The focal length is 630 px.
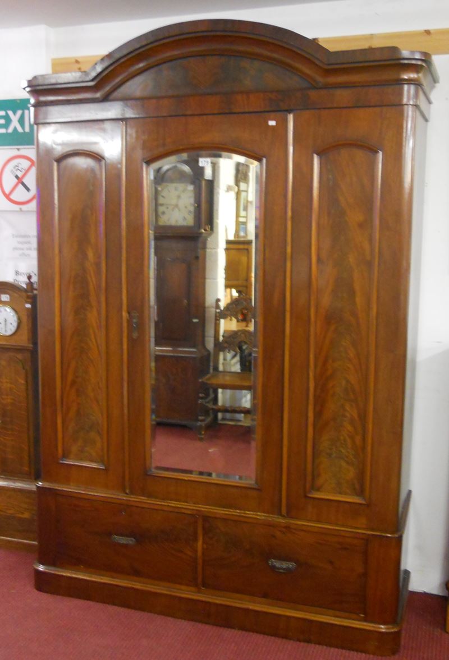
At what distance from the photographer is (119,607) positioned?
256 centimetres

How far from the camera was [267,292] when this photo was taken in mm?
2281

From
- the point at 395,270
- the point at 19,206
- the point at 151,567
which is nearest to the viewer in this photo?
the point at 395,270

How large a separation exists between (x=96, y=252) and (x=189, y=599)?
1.42m

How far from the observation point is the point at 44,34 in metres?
3.00

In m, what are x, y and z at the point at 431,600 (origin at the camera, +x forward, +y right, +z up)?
(2.66, 0.88, -1.15)

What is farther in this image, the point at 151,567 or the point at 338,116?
the point at 151,567

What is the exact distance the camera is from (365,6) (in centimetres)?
259

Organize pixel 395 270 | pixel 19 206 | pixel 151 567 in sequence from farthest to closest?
pixel 19 206 → pixel 151 567 → pixel 395 270

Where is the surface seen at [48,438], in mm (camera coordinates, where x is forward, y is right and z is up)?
(2613, -735, -452)

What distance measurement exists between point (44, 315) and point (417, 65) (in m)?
1.66

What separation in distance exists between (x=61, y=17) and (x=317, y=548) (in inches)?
102

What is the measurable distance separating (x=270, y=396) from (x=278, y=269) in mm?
470

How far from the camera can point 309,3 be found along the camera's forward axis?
265 centimetres

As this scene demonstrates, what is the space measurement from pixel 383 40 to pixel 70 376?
188 cm

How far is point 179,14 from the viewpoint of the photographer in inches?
111

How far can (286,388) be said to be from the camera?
7.50 feet

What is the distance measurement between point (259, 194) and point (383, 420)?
92 cm

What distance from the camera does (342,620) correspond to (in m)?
2.30

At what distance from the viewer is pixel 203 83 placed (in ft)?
7.40

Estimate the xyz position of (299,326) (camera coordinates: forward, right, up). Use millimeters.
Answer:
(2250, 271, 12)

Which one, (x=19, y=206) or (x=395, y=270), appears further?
(x=19, y=206)
